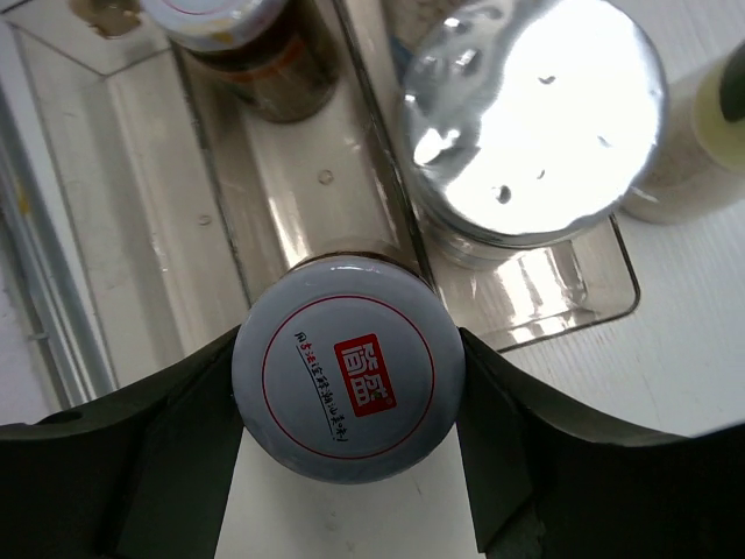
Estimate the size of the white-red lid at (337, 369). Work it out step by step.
True size ≈ 5.8 cm
Endpoints: (233, 369), (463, 369)
Apparent size = 463 - 233 = 230 px
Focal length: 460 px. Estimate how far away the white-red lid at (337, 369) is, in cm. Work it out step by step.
Distance = focal length · true size / apparent size = 460 · 5.8 / 230 = 11.6 cm
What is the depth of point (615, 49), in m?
0.09
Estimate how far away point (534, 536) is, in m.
0.07
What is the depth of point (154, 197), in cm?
27.9
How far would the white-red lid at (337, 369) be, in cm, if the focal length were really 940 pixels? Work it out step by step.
Distance = focal length · true size / apparent size = 940 · 5.8 / 230 = 23.7 cm
